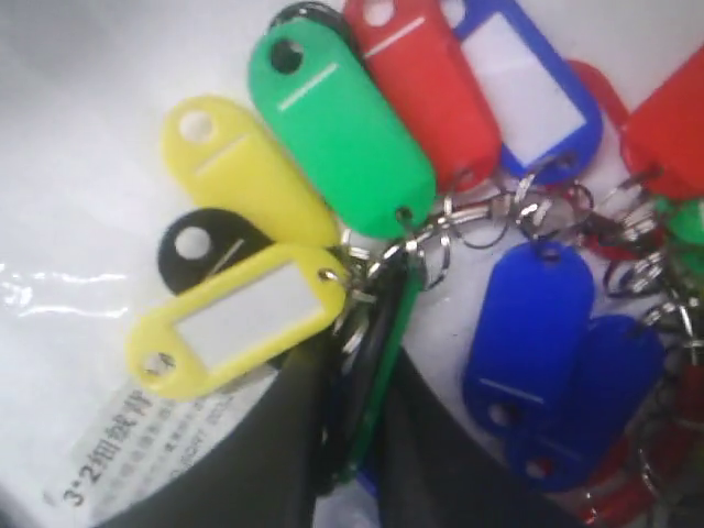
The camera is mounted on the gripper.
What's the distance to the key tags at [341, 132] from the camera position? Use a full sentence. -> The z-distance from the camera to the key tags at [341, 132] is 0.106 meters.
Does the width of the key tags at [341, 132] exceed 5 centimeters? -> nope
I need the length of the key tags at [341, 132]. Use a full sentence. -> The true length of the key tags at [341, 132], not its pixel size, is 0.042 meters.
